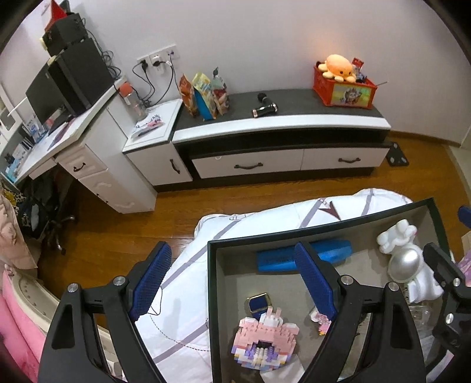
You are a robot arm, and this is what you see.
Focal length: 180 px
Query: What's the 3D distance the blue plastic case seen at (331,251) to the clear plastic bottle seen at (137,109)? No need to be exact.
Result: Looks like 44 inches.
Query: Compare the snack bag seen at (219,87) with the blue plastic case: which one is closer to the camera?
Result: The blue plastic case is the nearer one.
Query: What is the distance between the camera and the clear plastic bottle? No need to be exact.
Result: 35 inches from the camera.
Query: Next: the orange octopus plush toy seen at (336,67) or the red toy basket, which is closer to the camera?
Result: Going with the orange octopus plush toy.
